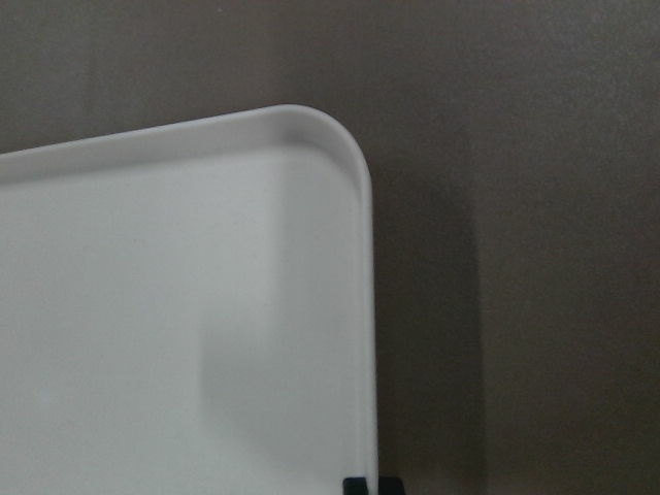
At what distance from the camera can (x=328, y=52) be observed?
0.646ft

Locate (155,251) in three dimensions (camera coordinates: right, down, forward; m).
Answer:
(-0.078, 0.002, 0.211)

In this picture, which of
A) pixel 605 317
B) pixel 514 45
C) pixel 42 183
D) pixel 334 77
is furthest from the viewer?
pixel 42 183

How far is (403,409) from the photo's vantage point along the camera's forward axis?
0.546 ft

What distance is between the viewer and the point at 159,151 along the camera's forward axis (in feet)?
0.701

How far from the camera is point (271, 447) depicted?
179mm

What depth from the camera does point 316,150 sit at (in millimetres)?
191

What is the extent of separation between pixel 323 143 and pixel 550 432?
12.8 centimetres

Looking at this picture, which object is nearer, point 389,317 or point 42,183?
point 389,317

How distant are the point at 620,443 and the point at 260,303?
0.130 metres

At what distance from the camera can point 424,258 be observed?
0.559ft

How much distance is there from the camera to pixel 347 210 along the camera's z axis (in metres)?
0.182

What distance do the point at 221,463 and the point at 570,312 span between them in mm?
139

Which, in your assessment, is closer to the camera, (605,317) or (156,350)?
(605,317)

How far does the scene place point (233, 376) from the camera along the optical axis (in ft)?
0.620

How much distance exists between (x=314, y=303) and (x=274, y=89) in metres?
0.094

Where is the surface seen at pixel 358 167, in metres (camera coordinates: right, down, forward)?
(0.010, -0.028, 0.171)

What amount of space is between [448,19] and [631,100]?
7.1 centimetres

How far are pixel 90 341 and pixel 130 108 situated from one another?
11.2cm

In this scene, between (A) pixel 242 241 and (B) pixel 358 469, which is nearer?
(B) pixel 358 469

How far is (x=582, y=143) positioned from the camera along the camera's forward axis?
158 mm

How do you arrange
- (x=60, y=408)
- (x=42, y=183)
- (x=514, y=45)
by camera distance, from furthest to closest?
(x=42, y=183) > (x=60, y=408) > (x=514, y=45)

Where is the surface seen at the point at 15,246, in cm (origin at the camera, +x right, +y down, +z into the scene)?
(-15.9, 0.1, 24.0)
